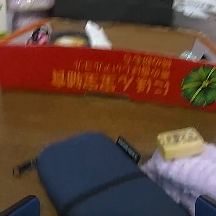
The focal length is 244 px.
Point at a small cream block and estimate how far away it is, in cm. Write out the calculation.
Pixel: (180, 143)
Edges: (157, 148), (202, 137)
Span in the image = √((202 - 157)² + (148 - 137)²) = 46 px
Physical span ≈ 3.5 cm
Depth = focal length · physical span / span in the image = 244 · 3.5 / 46 = 18.6 cm
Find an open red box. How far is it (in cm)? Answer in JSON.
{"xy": [112, 76], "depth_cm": 30.2}
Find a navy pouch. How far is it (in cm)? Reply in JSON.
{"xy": [106, 187], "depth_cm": 14.9}
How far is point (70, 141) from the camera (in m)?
0.194
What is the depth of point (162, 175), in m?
0.175
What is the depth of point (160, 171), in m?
0.177
